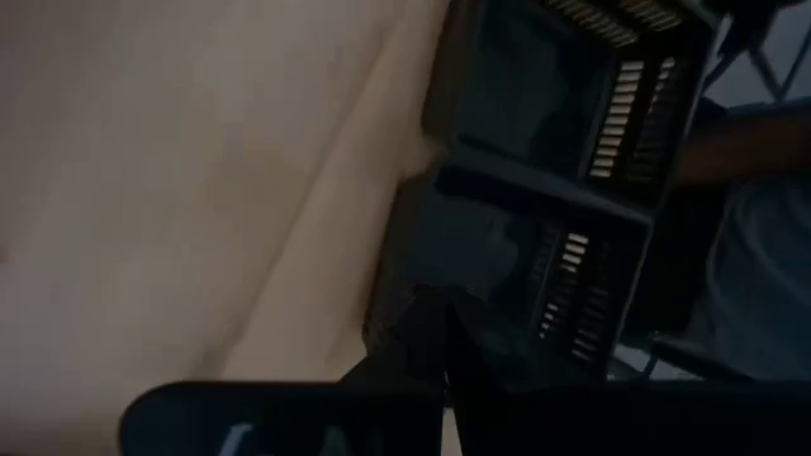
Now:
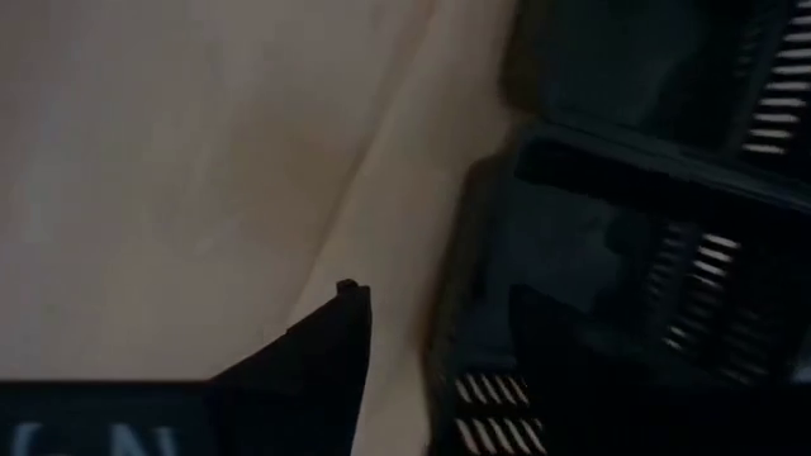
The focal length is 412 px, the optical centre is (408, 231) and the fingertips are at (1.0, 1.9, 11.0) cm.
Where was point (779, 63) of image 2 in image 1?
[608, 118]
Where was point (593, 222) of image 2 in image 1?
[491, 224]
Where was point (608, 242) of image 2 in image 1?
[501, 241]
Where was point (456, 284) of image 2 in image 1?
[391, 269]
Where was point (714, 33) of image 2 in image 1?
[569, 94]
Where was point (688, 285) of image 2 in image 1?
[559, 273]
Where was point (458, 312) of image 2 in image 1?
[392, 291]
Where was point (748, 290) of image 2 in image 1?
[596, 274]
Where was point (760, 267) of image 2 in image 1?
[603, 257]
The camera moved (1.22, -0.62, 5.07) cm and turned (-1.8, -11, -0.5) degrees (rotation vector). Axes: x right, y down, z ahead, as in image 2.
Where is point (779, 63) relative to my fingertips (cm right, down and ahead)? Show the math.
Same point in image 1: (608, 118)
Lens distortion: small
With the camera's turn undone = (608, 118) rotated by (1.8, 11, 0.5) degrees = (721, 91)
Parallax in x = 721 - 779 = -58 px
Pixels from centre = 721 - 408 = 313 px
Depth = (focal length * move right - pixels from centre * move ahead) / parallax = (412 * 1.22 - 313 * 5.07) / (-58) = (502.64 - 1586.91) / (-58) = -1084.27 / (-58) = 18.7 cm
Right of the camera ≈ 17.1 cm
Down from the camera ≈ -7.8 cm
From the fingertips = (right, down, depth) - fingertips = (17.1, -7.8, 18.7) - (1.0, 1.9, 11.0) = (16.1, -9.7, 7.7) cm
Between the fingers? no
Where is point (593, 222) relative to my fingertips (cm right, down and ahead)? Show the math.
Same point in image 1: (491, 224)
Lens distortion: small, but the shift is too small to rely on once the turn is undone
Depth ≈ 19.0 cm
Right of the camera = (x - centre x) * depth / focal length = (593 - 408) * 19.0 / 412 = 8.5 cm
Down from the camera = (y - centre y) * depth / focal length = (222 - 231) * 19.0 / 412 = -0.4 cm
From the fingertips = (right, down, depth) - fingertips = (8.5, -0.4, 19.0) - (1.0, 1.9, 11.0) = (7.5, -2.3, 8.0) cm
Between the fingers? no
